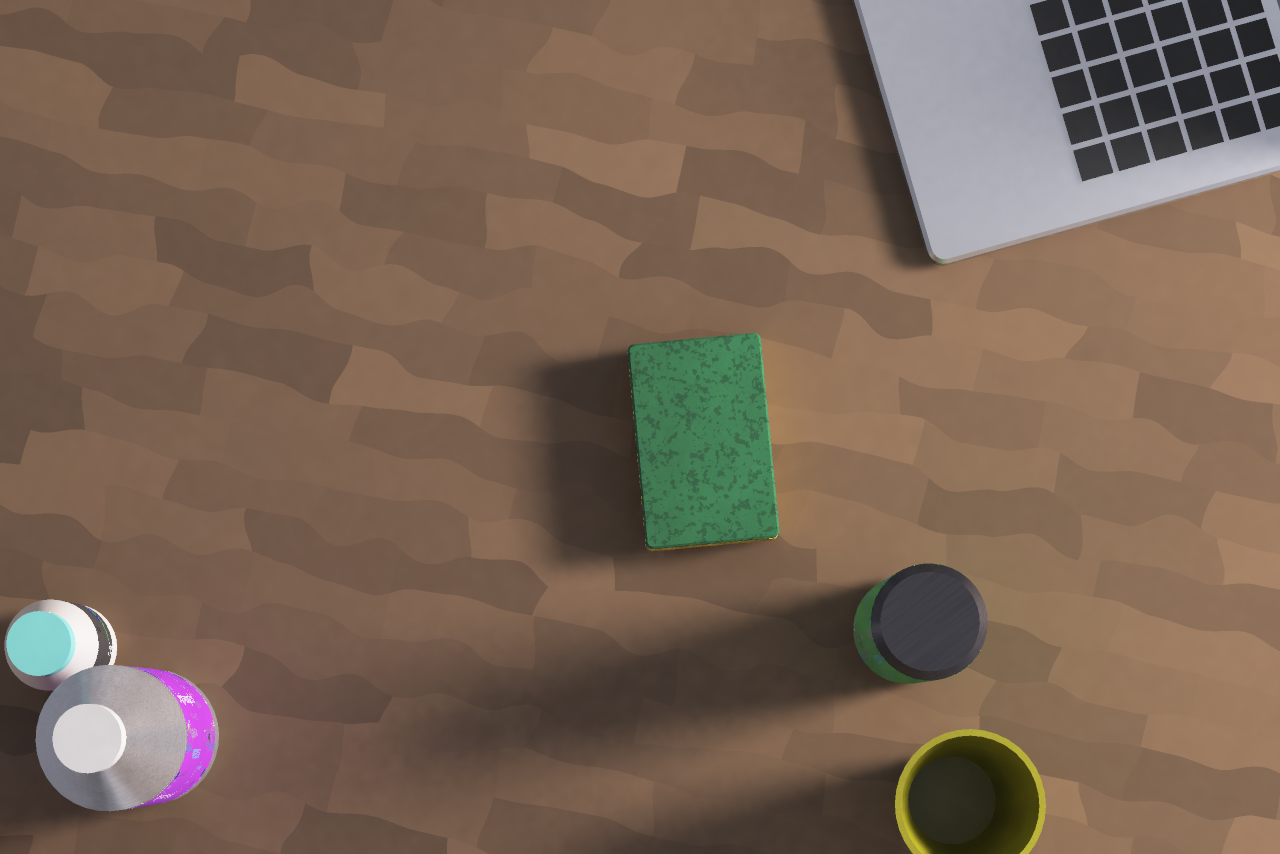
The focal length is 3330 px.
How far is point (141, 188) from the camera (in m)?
1.658
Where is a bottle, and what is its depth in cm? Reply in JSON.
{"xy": [126, 737], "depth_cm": 146.4}
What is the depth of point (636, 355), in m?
1.623
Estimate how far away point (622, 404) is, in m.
1.649
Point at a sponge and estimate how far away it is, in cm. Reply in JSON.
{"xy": [703, 442], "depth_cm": 161.9}
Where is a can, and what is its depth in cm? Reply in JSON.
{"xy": [921, 624], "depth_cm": 150.5}
